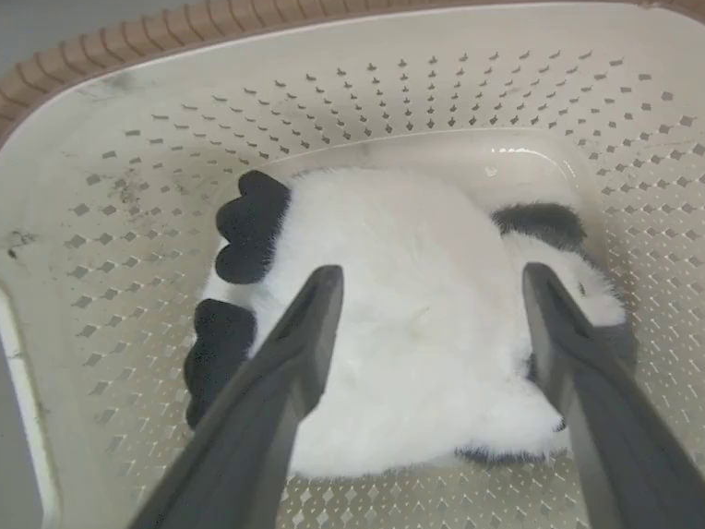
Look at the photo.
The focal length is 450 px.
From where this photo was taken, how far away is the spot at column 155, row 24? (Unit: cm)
16.2 centimetres
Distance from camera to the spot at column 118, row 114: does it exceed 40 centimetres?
no
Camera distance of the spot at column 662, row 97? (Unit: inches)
6.8 inches
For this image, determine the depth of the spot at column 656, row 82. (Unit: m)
0.168 metres
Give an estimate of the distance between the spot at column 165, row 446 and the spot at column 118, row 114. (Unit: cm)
15.1 centimetres
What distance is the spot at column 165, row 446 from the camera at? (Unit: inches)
9.2 inches
